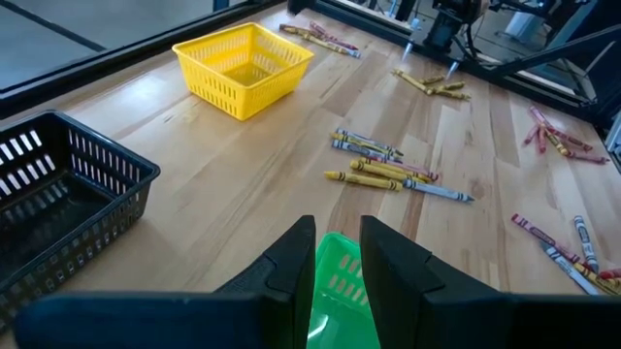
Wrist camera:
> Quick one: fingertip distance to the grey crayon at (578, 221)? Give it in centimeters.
roughly 44.0 cm
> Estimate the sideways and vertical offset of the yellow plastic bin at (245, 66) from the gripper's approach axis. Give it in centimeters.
Move 11.2 cm to the left and 5.1 cm up.
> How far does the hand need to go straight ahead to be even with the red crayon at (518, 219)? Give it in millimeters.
That'd be 238 mm.
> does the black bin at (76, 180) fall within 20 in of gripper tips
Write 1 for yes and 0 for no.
1
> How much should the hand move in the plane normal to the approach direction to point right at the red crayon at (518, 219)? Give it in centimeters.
To line the gripper up with the red crayon at (518, 219) in its own frame, it should move 23.6 cm to the right and 12.0 cm down.
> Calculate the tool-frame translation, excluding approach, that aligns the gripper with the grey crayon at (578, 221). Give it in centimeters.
The in-plane displacement from the gripper axis to the grey crayon at (578, 221) amounts to 33.0 cm to the right and 13.4 cm down.
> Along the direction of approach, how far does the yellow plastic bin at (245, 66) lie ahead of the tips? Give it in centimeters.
Around 39.9 cm to go.
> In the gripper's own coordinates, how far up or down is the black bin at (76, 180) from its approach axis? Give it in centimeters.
For the arm to point straight at the black bin at (76, 180), its up/down shift in the tool frame is 3.9 cm down.
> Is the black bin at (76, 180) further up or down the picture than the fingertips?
In the picture, the black bin at (76, 180) appears further up.
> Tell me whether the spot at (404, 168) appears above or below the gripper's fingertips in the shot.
In the shot, the spot at (404, 168) is above the gripper's fingertips.
